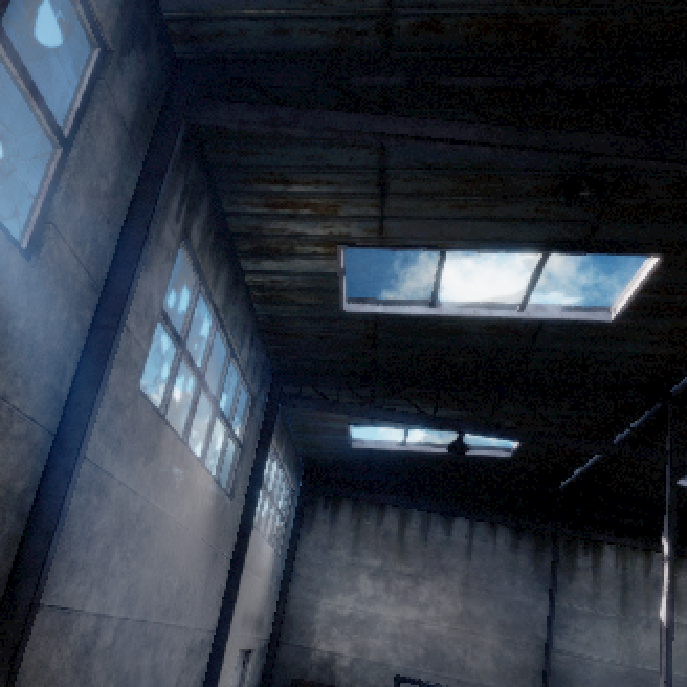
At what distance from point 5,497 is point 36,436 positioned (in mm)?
547

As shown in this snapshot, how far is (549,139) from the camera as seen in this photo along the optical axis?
6479mm

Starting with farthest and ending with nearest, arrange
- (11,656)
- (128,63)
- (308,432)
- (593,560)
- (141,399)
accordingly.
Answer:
(593,560), (308,432), (141,399), (128,63), (11,656)

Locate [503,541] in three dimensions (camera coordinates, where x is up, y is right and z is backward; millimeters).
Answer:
(-6157, 4889, -20500)

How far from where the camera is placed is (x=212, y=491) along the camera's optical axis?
10.5m

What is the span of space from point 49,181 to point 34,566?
9.66 ft

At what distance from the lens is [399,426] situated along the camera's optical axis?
1697 cm

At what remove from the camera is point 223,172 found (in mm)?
8580

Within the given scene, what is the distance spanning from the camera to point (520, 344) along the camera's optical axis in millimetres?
12403

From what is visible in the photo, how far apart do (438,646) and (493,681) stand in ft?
5.82

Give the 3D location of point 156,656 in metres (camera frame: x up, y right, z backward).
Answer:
(-4.31, -2.58, -8.63)

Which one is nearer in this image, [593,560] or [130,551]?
[130,551]

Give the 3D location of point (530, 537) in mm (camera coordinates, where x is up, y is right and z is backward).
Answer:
(-6023, 5715, -20548)

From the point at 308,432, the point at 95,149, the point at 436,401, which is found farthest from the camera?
the point at 308,432

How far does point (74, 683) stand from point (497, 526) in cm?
1649

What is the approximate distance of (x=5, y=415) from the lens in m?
4.61

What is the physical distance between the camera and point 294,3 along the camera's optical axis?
6.44 m

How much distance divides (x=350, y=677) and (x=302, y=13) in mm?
17816

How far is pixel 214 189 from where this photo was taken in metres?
8.76

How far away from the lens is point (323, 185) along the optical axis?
28.6 feet

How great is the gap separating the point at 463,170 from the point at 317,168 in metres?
1.74

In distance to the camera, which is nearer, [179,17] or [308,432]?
[179,17]

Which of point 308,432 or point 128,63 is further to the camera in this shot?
point 308,432
